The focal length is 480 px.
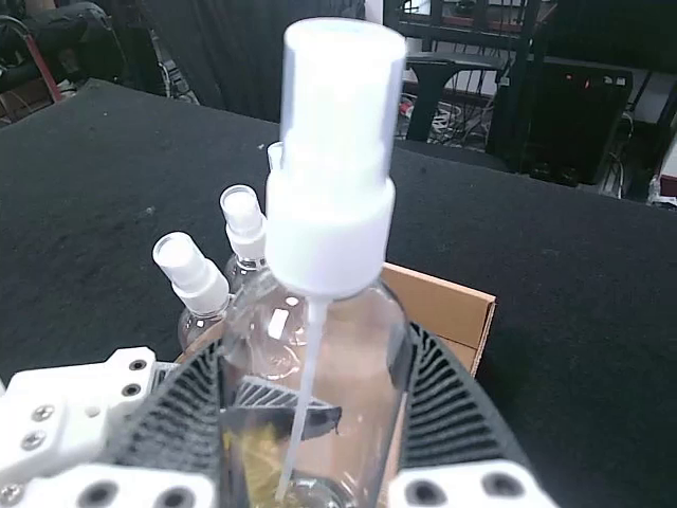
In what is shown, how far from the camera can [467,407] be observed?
0.309 feet

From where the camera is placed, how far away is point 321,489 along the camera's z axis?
0.113 m

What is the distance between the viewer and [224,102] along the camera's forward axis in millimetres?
900

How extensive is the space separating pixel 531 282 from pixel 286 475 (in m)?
0.301

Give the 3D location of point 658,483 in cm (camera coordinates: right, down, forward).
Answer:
(17.9, 12.8, 26.0)

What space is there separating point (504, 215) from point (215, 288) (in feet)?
0.959

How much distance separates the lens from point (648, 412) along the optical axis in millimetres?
288

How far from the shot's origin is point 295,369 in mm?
105

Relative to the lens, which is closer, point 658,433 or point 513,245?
point 658,433

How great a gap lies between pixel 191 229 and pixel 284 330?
347 mm

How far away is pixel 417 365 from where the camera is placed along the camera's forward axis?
4.23 inches

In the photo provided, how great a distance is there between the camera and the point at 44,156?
0.536 metres

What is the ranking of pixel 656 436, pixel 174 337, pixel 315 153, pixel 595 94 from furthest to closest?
pixel 595 94 → pixel 174 337 → pixel 656 436 → pixel 315 153

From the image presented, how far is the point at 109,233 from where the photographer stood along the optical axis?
0.433 meters

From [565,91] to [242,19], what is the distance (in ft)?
3.331

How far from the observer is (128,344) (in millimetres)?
343

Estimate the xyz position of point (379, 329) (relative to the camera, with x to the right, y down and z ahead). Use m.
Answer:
(0.011, 0.018, 0.109)

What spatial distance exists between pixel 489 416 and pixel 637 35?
1627 millimetres

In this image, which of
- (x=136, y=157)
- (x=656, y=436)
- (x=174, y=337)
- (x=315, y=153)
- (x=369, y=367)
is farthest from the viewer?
(x=136, y=157)

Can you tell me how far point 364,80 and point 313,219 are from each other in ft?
0.087

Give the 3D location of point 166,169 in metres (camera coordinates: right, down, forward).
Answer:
(-0.173, -0.083, 0.501)

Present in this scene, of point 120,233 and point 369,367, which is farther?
point 120,233

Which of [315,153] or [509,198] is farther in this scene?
[509,198]
